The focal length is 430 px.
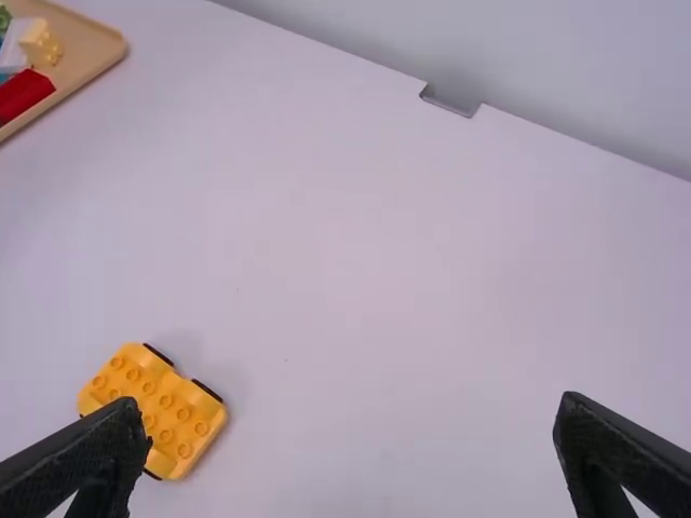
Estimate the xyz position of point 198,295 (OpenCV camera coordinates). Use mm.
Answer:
(-121, 25, 344)

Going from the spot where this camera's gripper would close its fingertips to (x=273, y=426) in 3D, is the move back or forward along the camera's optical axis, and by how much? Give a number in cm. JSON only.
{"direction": "forward", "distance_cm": 19.9}

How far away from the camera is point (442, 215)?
386 millimetres

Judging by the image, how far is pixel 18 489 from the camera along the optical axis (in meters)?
0.06

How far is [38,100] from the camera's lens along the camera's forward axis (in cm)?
44.2

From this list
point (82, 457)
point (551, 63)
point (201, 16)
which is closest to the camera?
point (82, 457)

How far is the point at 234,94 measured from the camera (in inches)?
18.50

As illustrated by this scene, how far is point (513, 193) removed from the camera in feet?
1.31

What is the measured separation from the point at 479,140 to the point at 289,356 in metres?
0.29

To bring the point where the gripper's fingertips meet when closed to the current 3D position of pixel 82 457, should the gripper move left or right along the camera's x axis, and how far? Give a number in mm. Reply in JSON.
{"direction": "left", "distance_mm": 48}

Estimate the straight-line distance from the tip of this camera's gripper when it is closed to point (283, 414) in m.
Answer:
0.22

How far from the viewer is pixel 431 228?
1.244ft

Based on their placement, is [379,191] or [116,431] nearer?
[116,431]

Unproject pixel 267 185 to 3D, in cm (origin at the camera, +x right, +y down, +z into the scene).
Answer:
(-7.6, -7.5, 40.4)

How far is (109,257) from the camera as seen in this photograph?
1.188ft

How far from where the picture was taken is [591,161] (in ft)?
1.39

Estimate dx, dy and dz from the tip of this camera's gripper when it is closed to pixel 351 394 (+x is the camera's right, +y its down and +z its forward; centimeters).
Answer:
(0.3, 5.9, 21.0)

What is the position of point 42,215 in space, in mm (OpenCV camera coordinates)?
(-279, -45, 384)

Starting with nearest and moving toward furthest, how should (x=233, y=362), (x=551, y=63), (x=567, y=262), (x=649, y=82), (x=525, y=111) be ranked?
(x=233, y=362) < (x=567, y=262) < (x=649, y=82) < (x=551, y=63) < (x=525, y=111)

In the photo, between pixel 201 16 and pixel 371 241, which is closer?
pixel 371 241

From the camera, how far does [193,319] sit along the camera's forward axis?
0.33 meters

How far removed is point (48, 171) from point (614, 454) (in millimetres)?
496

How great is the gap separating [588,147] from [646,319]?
193 mm

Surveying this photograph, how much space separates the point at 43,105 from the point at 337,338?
15.87 inches

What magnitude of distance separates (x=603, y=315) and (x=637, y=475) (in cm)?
31.2

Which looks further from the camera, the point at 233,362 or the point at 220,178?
the point at 220,178

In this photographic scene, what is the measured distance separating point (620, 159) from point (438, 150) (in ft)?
0.60
